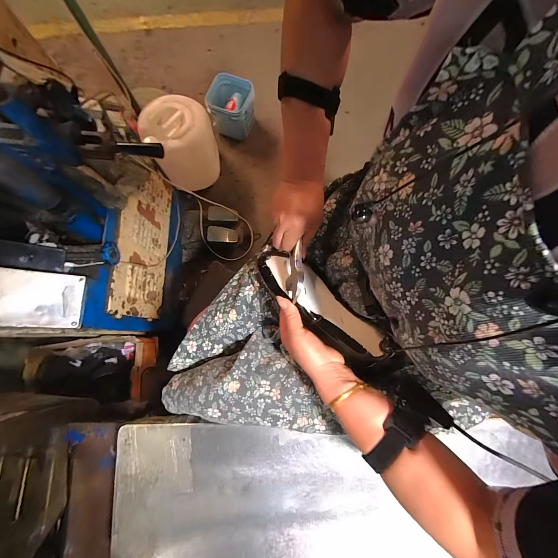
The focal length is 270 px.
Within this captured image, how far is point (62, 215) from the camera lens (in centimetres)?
72.9

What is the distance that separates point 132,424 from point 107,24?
2.27 metres

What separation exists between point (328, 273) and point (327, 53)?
0.29 meters

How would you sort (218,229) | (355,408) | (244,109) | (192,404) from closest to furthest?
1. (355,408)
2. (192,404)
3. (218,229)
4. (244,109)

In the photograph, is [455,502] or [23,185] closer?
[455,502]

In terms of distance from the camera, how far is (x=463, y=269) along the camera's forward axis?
18.2cm

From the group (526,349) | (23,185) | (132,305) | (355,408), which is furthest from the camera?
(132,305)

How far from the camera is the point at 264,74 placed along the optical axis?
1.75 meters

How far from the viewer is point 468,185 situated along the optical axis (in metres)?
0.17

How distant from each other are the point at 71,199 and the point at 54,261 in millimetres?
166

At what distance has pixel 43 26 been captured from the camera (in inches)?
62.13

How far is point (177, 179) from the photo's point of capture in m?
1.24

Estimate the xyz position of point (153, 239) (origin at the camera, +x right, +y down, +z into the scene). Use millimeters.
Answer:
(-460, -145, 970)

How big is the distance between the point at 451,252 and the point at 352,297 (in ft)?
0.69

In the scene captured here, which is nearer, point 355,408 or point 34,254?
point 355,408

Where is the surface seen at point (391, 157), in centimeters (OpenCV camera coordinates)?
(9.5, -10.2, 22.4)

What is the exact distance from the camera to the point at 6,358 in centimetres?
101.3

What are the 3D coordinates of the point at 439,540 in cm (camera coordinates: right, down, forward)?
(15.1, 24.5, 24.9)

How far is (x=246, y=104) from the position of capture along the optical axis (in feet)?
4.48

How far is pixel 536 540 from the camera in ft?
0.65

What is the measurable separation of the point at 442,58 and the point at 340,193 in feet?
0.91

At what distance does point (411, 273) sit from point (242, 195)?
1280 mm

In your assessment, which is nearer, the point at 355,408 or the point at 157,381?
the point at 355,408
